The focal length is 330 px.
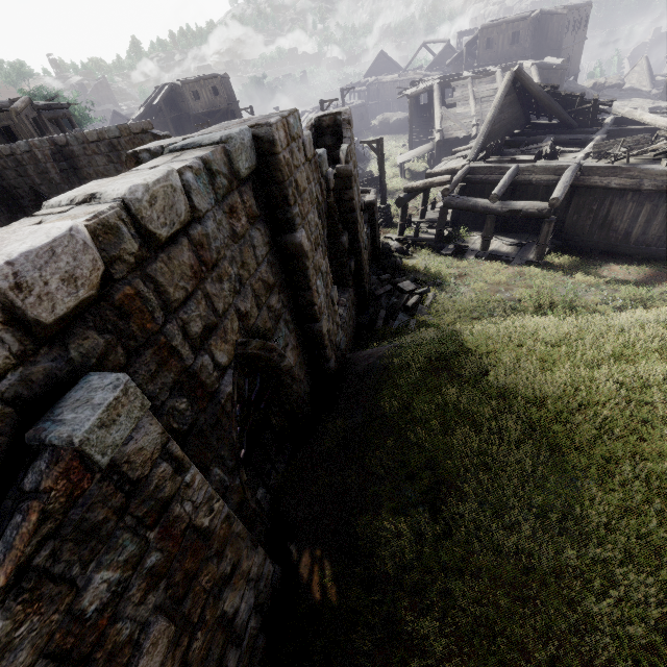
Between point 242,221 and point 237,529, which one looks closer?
point 237,529

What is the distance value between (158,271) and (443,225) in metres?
16.1

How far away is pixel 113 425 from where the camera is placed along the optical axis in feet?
6.03

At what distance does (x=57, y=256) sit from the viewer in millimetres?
1794

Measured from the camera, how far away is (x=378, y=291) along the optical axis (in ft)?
40.5

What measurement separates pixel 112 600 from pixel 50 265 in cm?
186

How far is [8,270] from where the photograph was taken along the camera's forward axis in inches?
61.9

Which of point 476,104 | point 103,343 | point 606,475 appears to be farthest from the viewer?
point 476,104

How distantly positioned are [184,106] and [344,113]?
40056 mm

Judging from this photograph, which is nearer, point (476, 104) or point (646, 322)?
point (646, 322)

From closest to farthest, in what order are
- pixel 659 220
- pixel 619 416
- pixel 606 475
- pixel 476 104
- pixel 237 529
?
pixel 237 529, pixel 606 475, pixel 619 416, pixel 659 220, pixel 476 104

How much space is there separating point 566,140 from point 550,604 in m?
21.3

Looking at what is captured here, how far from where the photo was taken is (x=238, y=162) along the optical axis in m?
3.71

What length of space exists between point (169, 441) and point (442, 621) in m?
2.89

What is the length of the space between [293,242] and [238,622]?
440 centimetres

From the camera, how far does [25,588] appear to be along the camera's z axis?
1438 mm

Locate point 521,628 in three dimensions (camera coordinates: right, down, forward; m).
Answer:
(1.56, 2.45, 2.76)

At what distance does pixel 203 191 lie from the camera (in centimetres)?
321

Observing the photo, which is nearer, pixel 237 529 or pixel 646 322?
pixel 237 529

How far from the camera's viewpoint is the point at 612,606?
2646 millimetres

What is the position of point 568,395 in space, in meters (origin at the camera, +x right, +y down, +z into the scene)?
(2.87, 0.76, 4.07)

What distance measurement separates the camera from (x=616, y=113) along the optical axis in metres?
18.6

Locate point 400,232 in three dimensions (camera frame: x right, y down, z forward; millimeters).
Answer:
(3691, -5522, 18312)
